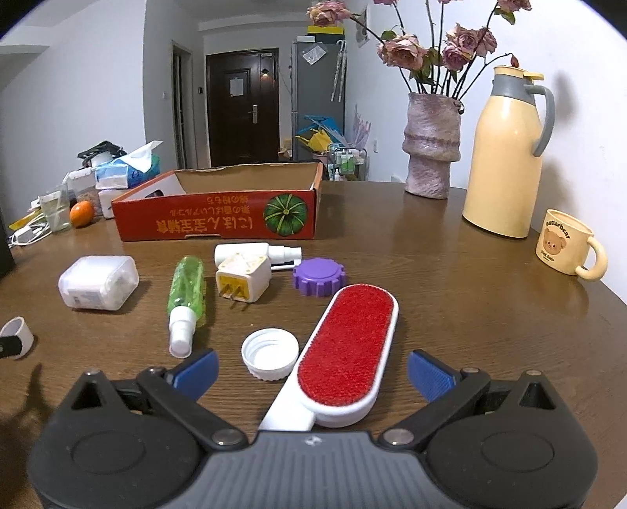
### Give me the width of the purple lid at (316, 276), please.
about 5.3 cm

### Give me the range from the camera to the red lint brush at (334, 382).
about 16.3 cm

